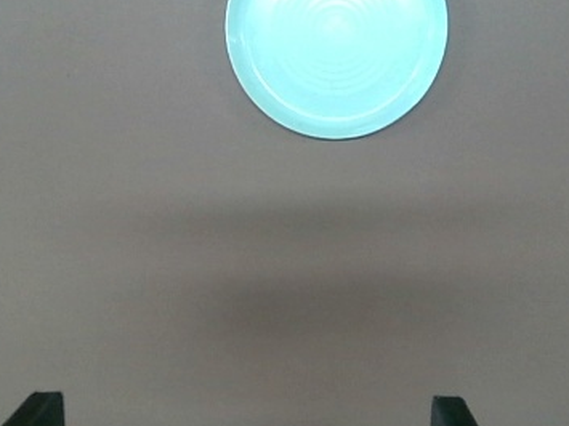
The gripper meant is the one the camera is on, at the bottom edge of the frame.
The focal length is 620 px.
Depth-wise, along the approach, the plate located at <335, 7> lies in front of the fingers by 38 cm.
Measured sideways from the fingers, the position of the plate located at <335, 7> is 5 cm right.
